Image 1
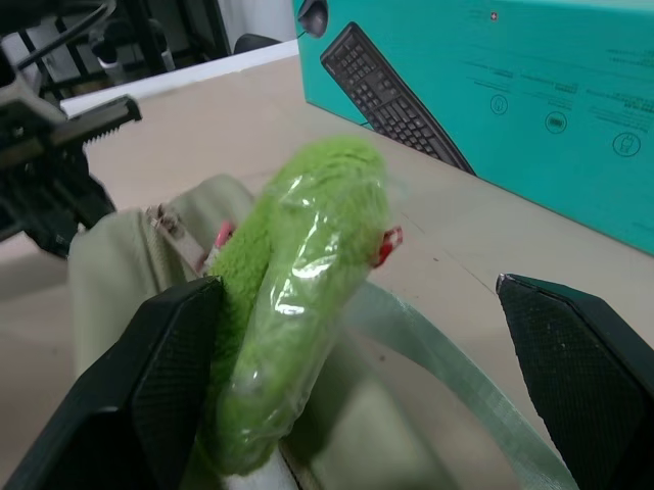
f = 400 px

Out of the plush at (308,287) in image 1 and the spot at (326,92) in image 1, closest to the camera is the plush at (308,287) in image 1.
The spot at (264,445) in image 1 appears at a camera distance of 8 centimetres.
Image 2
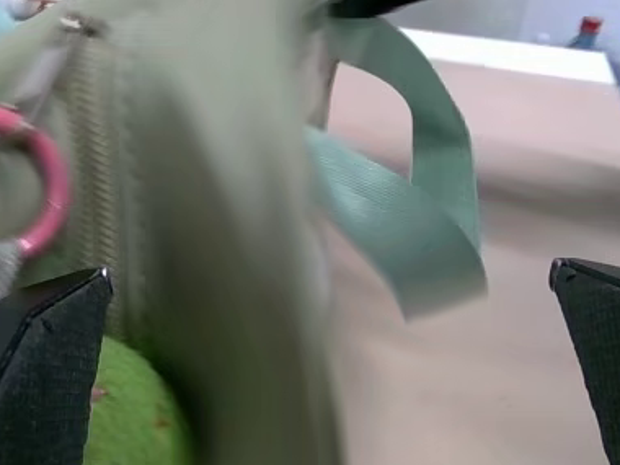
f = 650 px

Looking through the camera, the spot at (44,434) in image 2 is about 7 centimetres away.
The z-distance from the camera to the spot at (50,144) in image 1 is 18 centimetres.
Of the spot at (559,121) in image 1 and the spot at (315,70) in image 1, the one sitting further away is the spot at (315,70) in image 1.
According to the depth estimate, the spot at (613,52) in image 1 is 25 centimetres from the camera.
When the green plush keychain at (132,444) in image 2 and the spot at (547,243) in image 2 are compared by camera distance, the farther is the spot at (547,243) in image 2.
